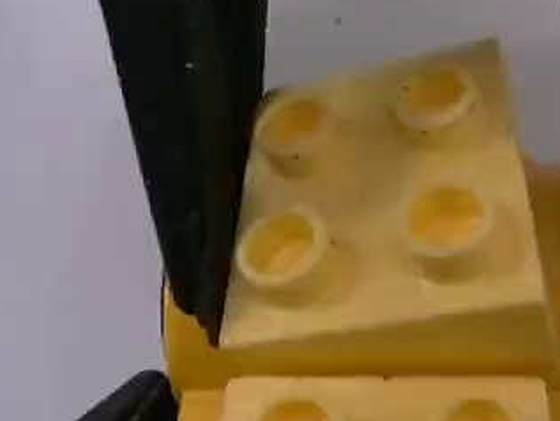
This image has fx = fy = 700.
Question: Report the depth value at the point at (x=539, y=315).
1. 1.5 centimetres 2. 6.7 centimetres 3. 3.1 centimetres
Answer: 2

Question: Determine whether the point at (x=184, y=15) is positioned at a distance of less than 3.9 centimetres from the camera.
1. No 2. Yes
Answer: 1

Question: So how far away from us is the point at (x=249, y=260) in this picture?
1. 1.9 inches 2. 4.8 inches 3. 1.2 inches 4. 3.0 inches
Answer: 4

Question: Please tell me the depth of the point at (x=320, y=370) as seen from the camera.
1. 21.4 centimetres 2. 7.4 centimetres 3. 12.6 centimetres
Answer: 2

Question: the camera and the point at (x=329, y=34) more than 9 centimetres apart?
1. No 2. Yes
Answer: 2

